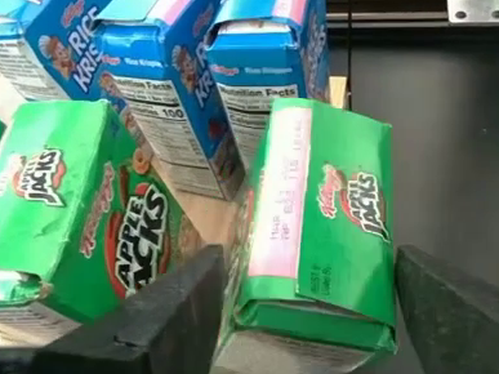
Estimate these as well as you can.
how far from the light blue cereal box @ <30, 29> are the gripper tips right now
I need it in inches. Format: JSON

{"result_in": 7.0}

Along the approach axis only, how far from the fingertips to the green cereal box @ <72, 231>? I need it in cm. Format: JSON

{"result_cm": 1.4}

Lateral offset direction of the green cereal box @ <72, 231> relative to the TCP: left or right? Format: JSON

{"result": "left"}

